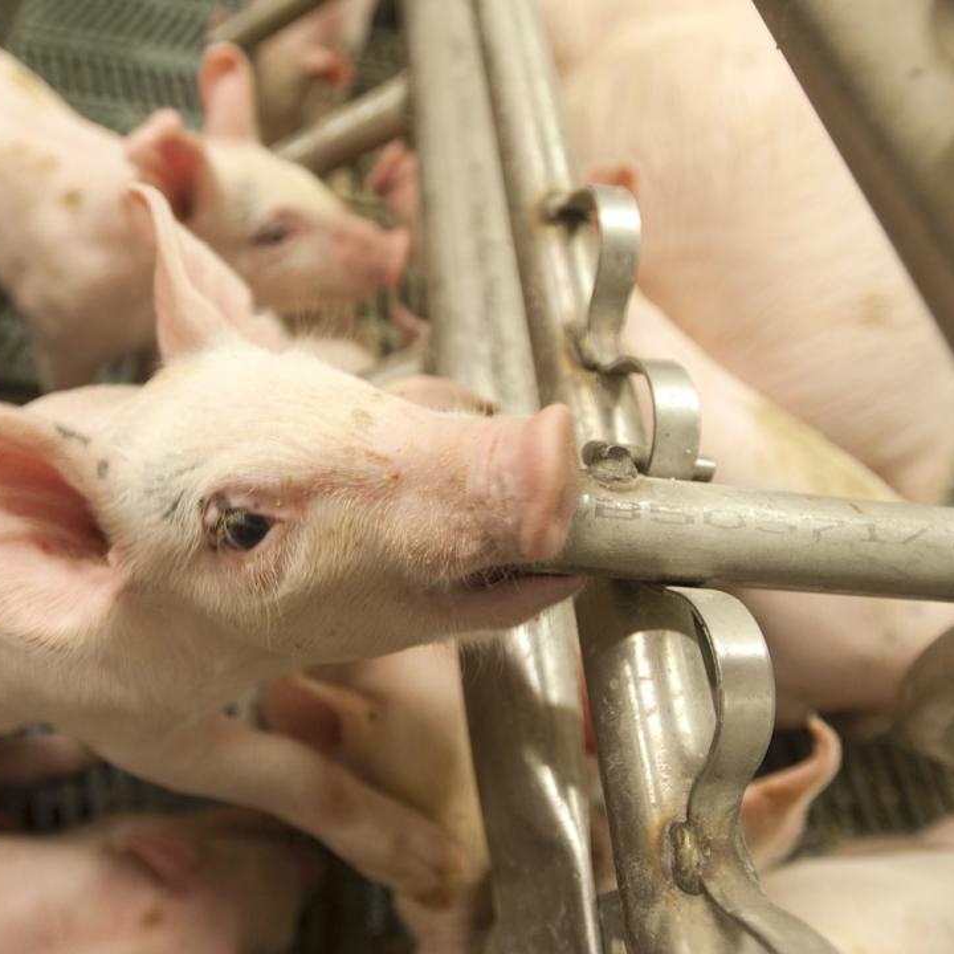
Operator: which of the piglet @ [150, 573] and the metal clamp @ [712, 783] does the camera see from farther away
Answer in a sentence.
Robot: As for the piglet @ [150, 573] and the metal clamp @ [712, 783], the farther away is the piglet.
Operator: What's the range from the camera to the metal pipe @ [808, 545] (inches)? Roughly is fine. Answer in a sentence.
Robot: The camera sees the metal pipe @ [808, 545] at a depth of 14 inches.
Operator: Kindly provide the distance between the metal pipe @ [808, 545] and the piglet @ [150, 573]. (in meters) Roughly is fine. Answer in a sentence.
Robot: The direct distance between the metal pipe @ [808, 545] and the piglet @ [150, 573] works out to 0.22 meters.
